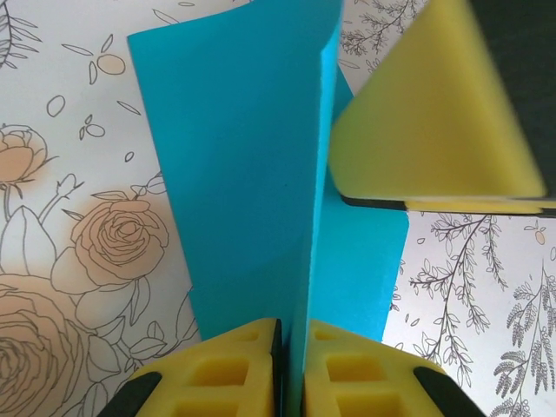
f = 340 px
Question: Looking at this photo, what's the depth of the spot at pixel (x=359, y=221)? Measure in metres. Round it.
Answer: Approximately 0.14 metres.

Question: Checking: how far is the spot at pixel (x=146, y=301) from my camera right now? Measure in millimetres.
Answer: About 100 millimetres from the camera.

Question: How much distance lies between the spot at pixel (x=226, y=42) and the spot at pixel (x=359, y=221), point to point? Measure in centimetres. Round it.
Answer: Estimated: 10 centimetres.

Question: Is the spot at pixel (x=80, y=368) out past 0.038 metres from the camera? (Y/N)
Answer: Y.

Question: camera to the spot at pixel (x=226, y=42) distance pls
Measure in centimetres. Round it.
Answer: Looks like 15 centimetres.

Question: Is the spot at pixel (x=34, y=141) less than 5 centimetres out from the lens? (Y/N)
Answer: N.

